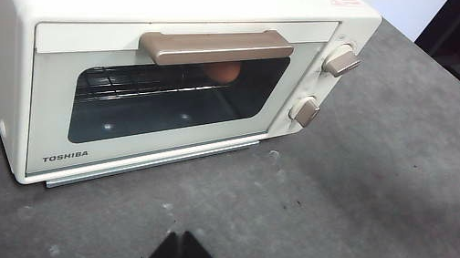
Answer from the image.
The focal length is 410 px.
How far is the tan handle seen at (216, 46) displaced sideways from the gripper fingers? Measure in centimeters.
Right 2.6 centimeters.
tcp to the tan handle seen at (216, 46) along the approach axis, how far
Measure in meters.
0.217 meters.
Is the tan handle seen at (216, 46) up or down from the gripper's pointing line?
Up.
